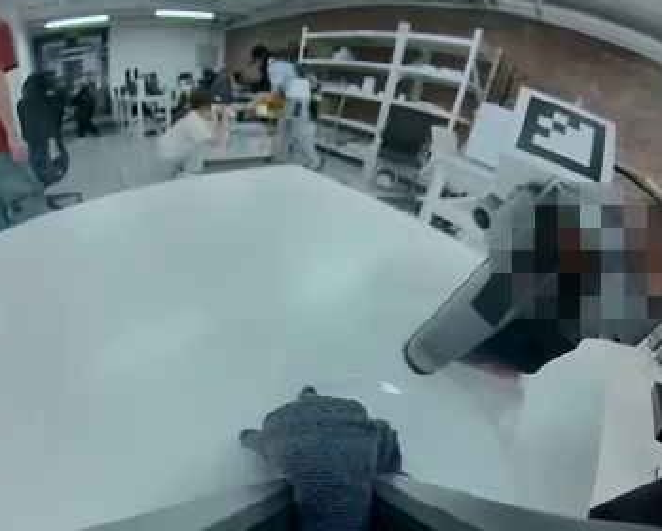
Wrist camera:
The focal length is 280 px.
[INFO] the spot at (129, 156) camera range: 3.58 m
[INFO] depth at the spot at (198, 145): 2.88 m
[INFO] depth margin the spot at (361, 126) over the spot at (448, 412): 4.42 m
[INFO] sensor-to-spot at (190, 203) distance: 0.37 m
[INFO] distance from the spot at (486, 114) to the spot at (448, 412): 1.56 m
[INFO] the spot at (272, 217) distance from lens: 0.38 m
[INFO] depth of the spot at (486, 114): 1.30 m
